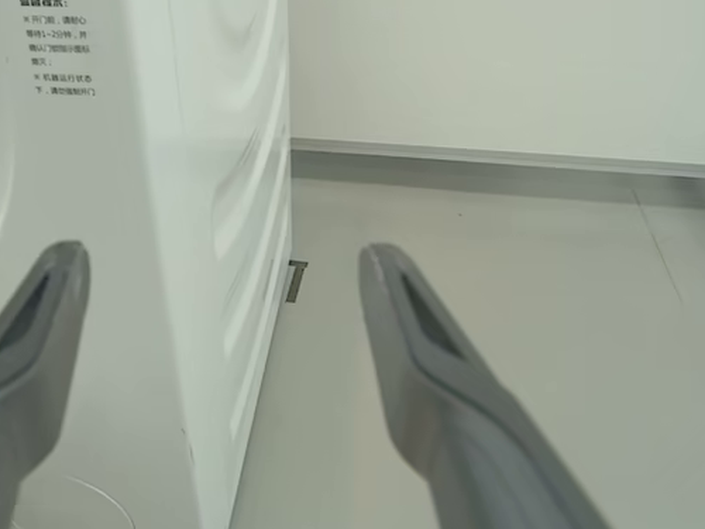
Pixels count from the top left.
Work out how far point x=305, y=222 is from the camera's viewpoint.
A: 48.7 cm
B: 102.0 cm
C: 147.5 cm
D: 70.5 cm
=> B: 102.0 cm
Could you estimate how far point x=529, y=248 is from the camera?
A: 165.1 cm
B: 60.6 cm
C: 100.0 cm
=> C: 100.0 cm
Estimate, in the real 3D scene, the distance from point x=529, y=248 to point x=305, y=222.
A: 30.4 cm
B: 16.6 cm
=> A: 30.4 cm
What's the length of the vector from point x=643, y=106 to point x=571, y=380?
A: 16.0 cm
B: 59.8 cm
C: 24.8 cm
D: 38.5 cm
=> D: 38.5 cm
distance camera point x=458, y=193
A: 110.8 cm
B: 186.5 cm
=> A: 110.8 cm
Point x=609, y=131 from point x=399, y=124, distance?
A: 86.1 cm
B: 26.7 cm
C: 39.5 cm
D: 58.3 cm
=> B: 26.7 cm
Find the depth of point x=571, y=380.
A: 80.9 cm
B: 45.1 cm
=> A: 80.9 cm
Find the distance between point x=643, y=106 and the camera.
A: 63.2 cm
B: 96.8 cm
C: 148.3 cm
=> B: 96.8 cm
